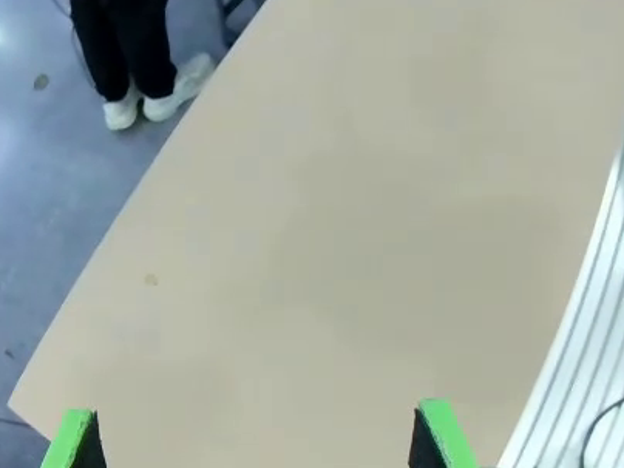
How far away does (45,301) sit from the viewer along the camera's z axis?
5.596 feet

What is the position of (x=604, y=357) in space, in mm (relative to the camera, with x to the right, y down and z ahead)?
(444, 178, 752)

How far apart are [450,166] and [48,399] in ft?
2.07

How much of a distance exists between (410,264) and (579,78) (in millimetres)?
409

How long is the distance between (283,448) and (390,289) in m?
0.23

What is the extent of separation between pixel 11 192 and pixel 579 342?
6.303ft

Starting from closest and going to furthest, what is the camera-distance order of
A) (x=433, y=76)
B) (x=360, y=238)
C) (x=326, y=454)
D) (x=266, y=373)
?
(x=326, y=454)
(x=266, y=373)
(x=360, y=238)
(x=433, y=76)

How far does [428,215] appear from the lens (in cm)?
71.7

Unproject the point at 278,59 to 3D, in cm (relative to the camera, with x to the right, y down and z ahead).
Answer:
(-4.8, -27.1, 84.1)

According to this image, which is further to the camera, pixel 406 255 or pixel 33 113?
pixel 33 113

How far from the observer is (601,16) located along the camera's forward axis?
32.05 inches

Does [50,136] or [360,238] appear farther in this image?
[50,136]

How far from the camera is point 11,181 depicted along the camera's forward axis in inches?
75.20

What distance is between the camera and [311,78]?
819 millimetres

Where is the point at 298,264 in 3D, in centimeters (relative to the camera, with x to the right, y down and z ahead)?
(-1.6, 3.9, 71.1)

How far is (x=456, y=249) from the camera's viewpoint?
2.283ft

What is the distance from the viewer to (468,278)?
26.76 inches

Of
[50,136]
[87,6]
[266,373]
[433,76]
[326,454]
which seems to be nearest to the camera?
[326,454]

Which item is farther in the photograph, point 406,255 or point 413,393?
point 406,255

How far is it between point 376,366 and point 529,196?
303 mm

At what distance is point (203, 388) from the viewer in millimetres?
665

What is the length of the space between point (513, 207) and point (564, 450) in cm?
35.4

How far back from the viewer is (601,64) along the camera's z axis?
779mm
